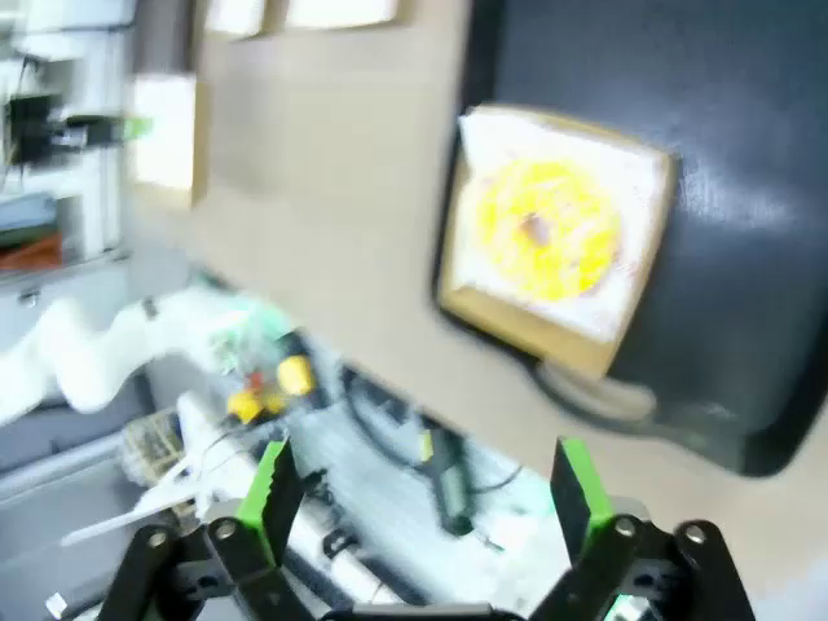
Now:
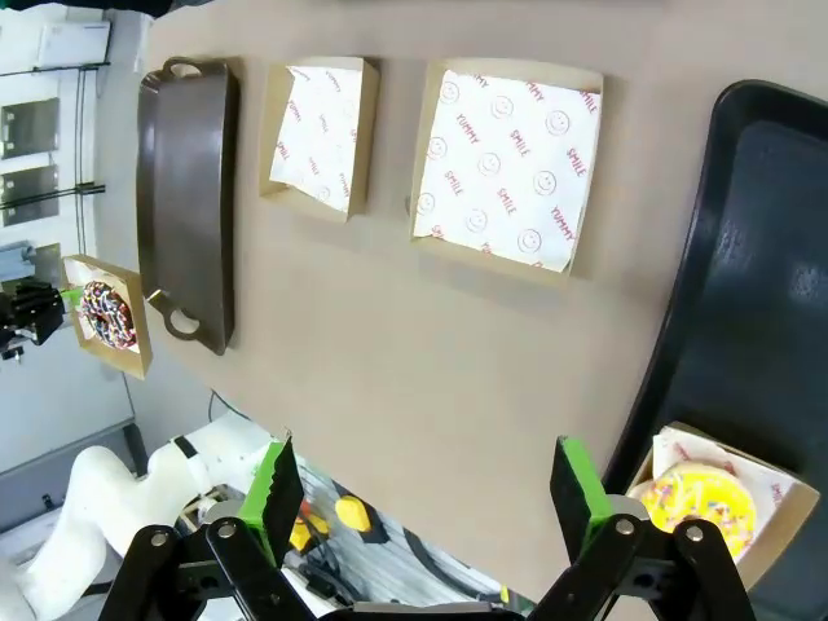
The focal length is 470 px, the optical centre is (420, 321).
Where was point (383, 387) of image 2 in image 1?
[286, 176]
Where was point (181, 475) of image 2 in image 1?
[140, 335]
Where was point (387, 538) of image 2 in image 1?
[330, 403]
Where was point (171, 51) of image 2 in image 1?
out of view
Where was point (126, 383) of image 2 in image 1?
hidden
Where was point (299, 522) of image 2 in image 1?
[251, 396]
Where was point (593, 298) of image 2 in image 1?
[429, 32]
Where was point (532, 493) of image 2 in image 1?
[400, 249]
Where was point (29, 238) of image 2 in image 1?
[51, 190]
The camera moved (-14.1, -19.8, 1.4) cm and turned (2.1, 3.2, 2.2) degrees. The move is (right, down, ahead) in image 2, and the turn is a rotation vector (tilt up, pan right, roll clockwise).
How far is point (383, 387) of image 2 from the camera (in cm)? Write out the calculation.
Match in image 1: (286, 176)
Lens distortion: too large to triangulate
Depth ≈ 45.9 cm
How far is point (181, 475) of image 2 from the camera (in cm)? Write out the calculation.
Match in image 1: (140, 335)
Lens distortion: too large to triangulate
Depth ≈ 71.8 cm
